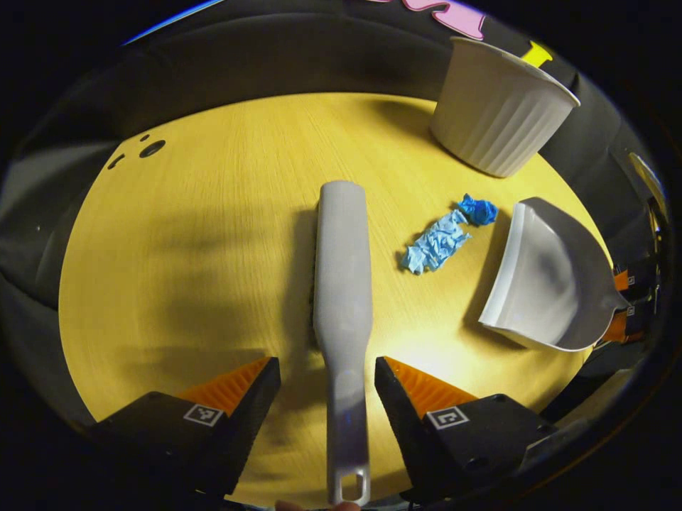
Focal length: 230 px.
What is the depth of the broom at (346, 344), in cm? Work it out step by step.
True size ≈ 2.7 cm
Edge pixels: (317, 344), (368, 344)
Size in pixels = 368 - 317 = 51 px
Distance from the camera = focal length × true size / size in pixels = 230 × 2.7 / 51 = 12.2 cm
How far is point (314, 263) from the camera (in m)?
0.181
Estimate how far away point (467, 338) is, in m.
0.165
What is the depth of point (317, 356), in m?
0.154
